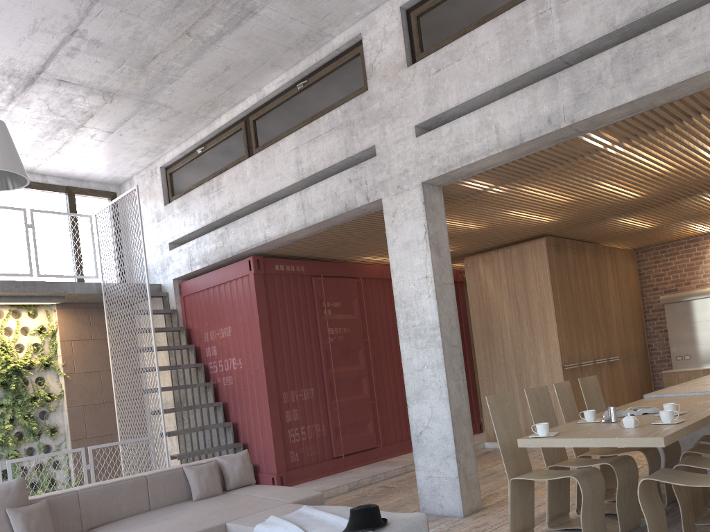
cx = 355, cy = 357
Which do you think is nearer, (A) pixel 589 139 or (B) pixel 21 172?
(B) pixel 21 172

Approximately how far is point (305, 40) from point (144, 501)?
5.04 meters

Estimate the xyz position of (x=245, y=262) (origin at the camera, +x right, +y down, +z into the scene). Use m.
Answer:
(-1.46, -1.26, 8.12)

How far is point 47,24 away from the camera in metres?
5.76

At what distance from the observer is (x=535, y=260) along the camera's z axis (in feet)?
30.6

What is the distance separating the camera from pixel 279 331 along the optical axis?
8.27 meters

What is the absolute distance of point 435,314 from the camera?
19.3 ft

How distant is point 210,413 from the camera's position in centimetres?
880

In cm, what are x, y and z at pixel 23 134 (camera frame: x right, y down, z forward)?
(-434, -292, 795)

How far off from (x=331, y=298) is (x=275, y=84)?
3005 mm

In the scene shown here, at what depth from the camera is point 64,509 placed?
506 cm

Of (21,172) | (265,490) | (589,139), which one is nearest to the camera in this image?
(21,172)

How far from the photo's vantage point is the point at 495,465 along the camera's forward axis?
27.5ft

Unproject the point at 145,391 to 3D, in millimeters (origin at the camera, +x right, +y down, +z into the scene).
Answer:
(-2763, 443, 8035)

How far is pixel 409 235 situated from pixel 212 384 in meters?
4.04

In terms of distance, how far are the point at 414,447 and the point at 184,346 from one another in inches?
167

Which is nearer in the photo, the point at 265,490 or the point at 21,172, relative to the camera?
the point at 21,172

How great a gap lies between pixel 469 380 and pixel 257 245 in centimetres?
529

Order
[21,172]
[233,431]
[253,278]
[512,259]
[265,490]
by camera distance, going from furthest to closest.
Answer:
1. [512,259]
2. [233,431]
3. [253,278]
4. [265,490]
5. [21,172]

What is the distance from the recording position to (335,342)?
8931 millimetres

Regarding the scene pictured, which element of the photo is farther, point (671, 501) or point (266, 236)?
point (266, 236)

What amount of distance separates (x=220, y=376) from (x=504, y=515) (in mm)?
4674

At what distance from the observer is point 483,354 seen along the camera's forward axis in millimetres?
10058
